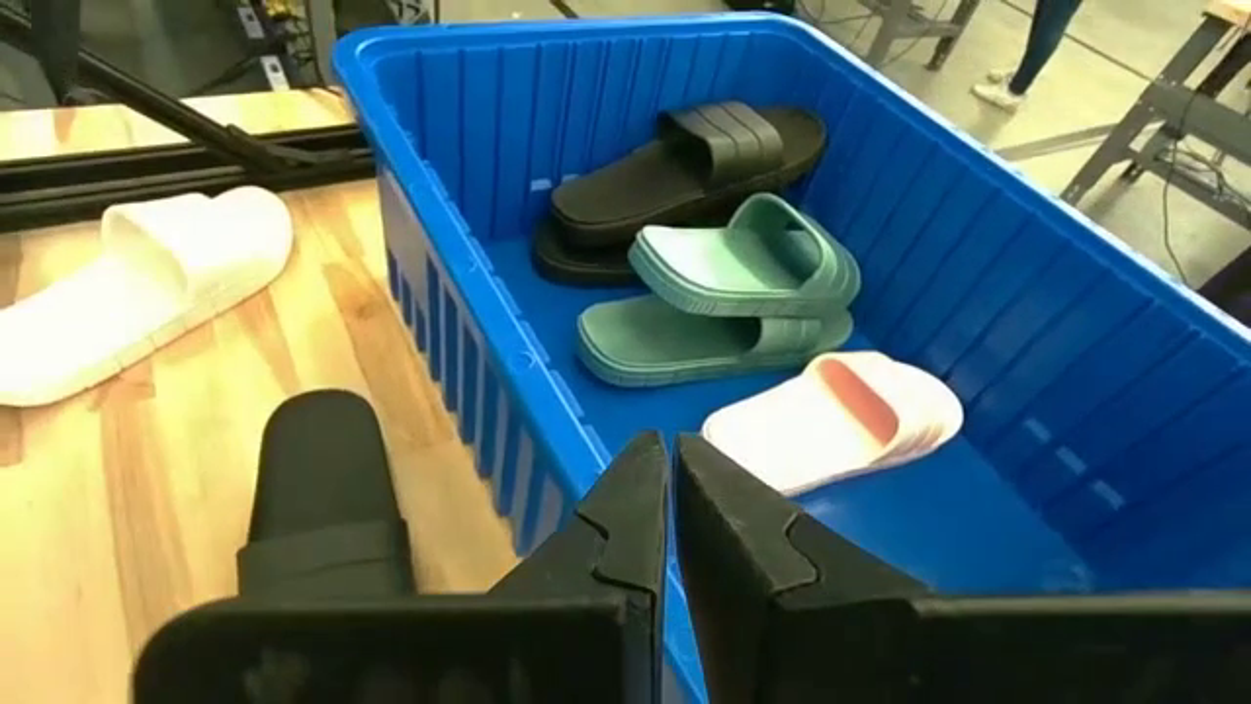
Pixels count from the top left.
Operator: depth check: the black slide located at x=327, y=530 vs the textured strap located at x=724, y=139, which is farther
Robot: The textured strap.
Operator: Say how far the textured strap located at x=724, y=139 is from the black slide located at x=327, y=530. Round it.
Robot: 17 inches.
Operator: How wide do my fingers need to spread to hold the textured strap located at x=724, y=139? Round it.
Robot: 4 inches.
